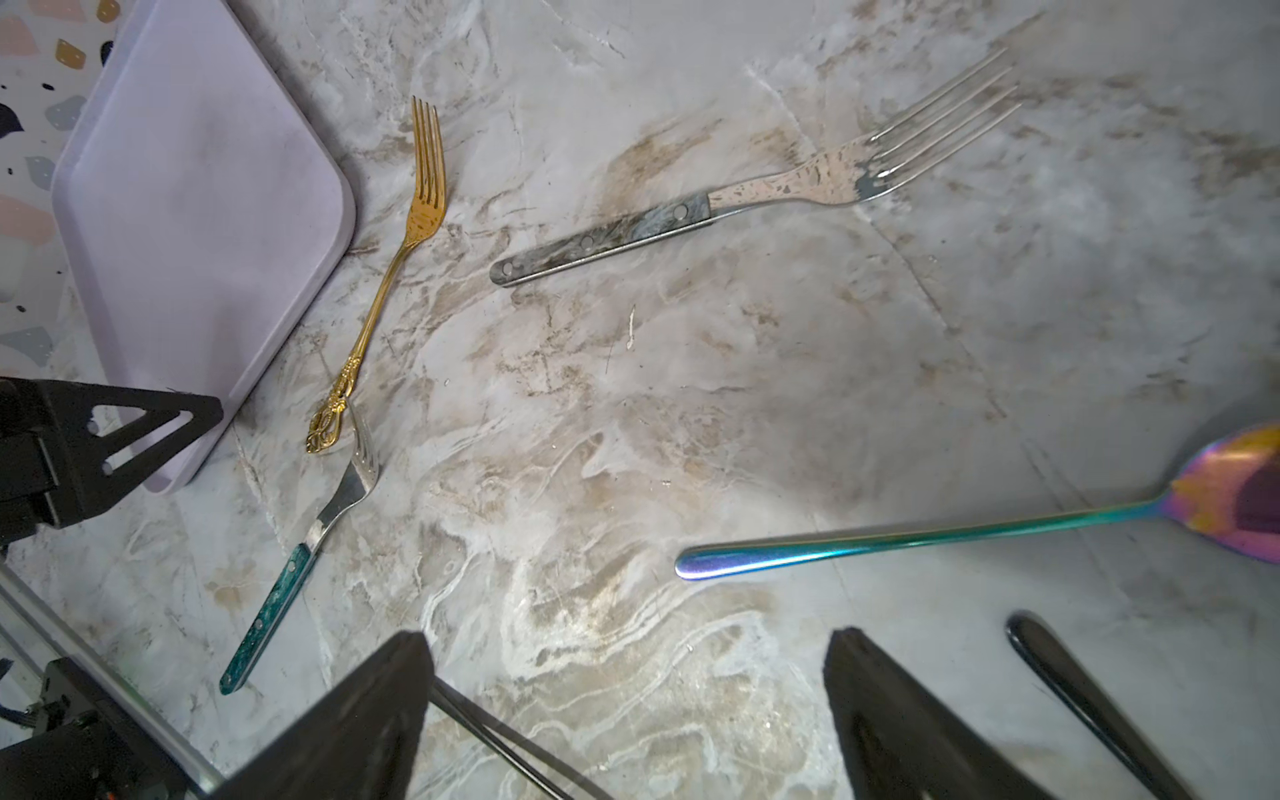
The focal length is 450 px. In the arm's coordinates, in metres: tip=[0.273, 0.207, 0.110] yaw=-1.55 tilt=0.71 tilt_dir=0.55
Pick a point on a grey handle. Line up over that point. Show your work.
Grey handle: at (682, 215)
Going straight down, the gripper lands at: (725, 565)
Offset right in the image: about -0.015 m
Offset up in the image: about 0.138 m
Image right, in the arm's axes = (cos(yaw), sin(yaw)) = (cos(-1.55), sin(-1.55)) = (0.021, -1.000)
Image up, in the arm's axes = (-sin(yaw), cos(yaw)) = (1.000, 0.021)
Move = offset right * image right + offset up * image up = -0.015 * (0.021, -1.000) + 0.138 * (1.000, 0.021) = (0.138, 0.018) m
Target = tip + move = (0.273, 0.207) + (0.138, 0.018) = (0.411, 0.225) m
Distance to move = sqrt(0.138^2 + 0.018^2) = 0.139 m
Lined up before moving (within 0.02 m)? 0.139 >= 0.02, so no
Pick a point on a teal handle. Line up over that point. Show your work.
Teal handle: at (287, 587)
Going straight down, the gripper lands at: (725, 565)
Offset right in the image: about -0.262 m
Offset up in the image: about -0.034 m
Image right, in the arm's axes = (cos(yaw), sin(yaw)) = (cos(-1.55), sin(-1.55)) = (0.021, -1.000)
Image up, in the arm's axes = (-sin(yaw), cos(yaw)) = (1.000, 0.021)
Move = offset right * image right + offset up * image up = -0.262 * (0.021, -1.000) + (-0.034) * (1.000, 0.021) = (-0.040, 0.261) m
Target = tip + move = (0.273, 0.207) + (-0.040, 0.261) = (0.233, 0.468) m
Distance to move = sqrt((-0.040)^2 + 0.261^2) = 0.264 m
Lined up before moving (within 0.02 m)? 0.264 >= 0.02, so no
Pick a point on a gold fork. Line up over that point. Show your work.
Gold fork: at (429, 151)
Going straight down, the gripper lands at: (725, 565)
Offset right in the image: about -0.165 m
Offset up in the image: about 0.203 m
Image right, in the arm's axes = (cos(yaw), sin(yaw)) = (cos(-1.55), sin(-1.55)) = (0.021, -1.000)
Image up, in the arm's axes = (-sin(yaw), cos(yaw)) = (1.000, 0.021)
Move = offset right * image right + offset up * image up = -0.165 * (0.021, -1.000) + 0.203 * (1.000, 0.021) = (0.200, 0.169) m
Target = tip + move = (0.273, 0.207) + (0.200, 0.169) = (0.473, 0.376) m
Distance to move = sqrt(0.200^2 + 0.169^2) = 0.262 m
Lined up before moving (within 0.02 m)? 0.262 >= 0.02, so no
